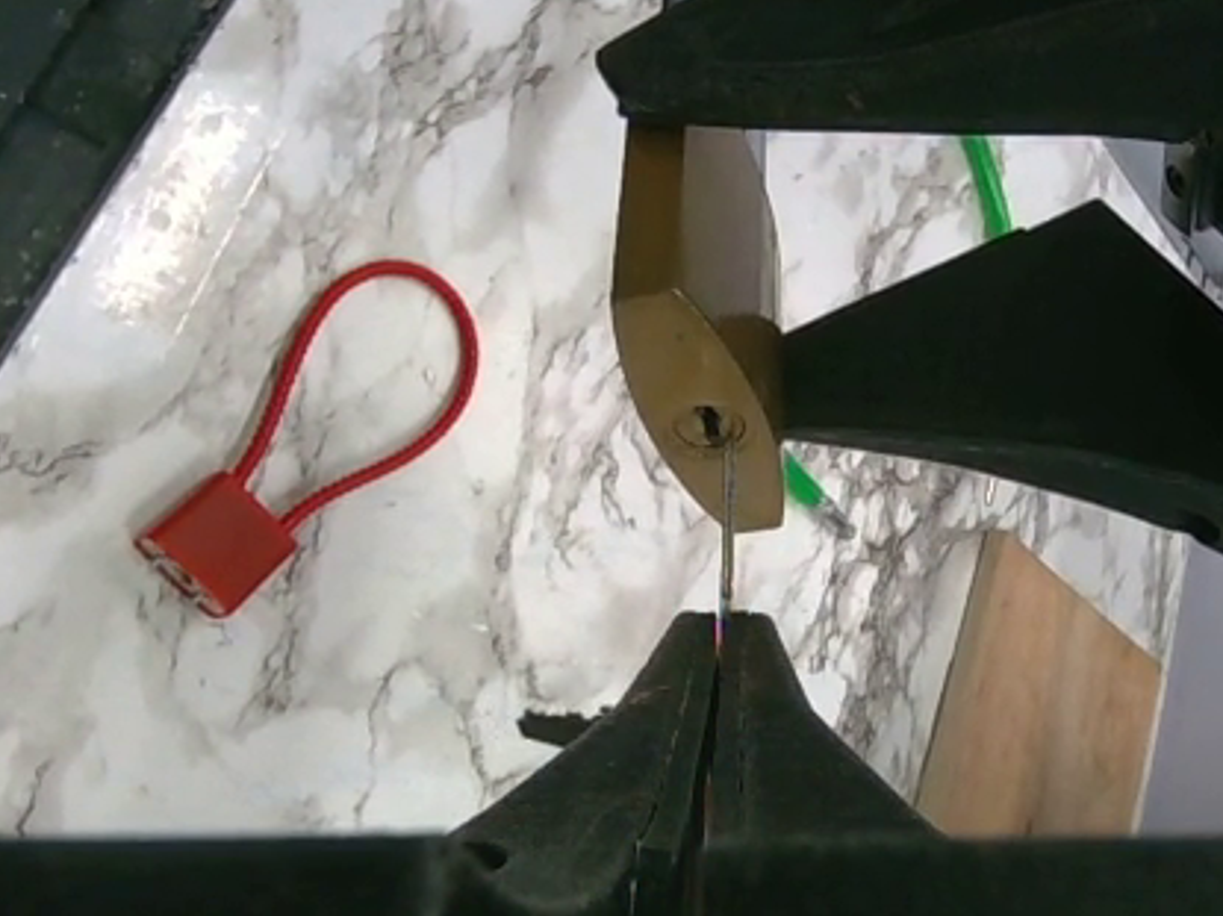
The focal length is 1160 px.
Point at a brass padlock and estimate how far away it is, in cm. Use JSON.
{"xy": [696, 245], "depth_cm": 14.2}
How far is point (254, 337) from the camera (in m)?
0.37
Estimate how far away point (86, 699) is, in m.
0.33
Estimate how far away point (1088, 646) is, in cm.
72.2
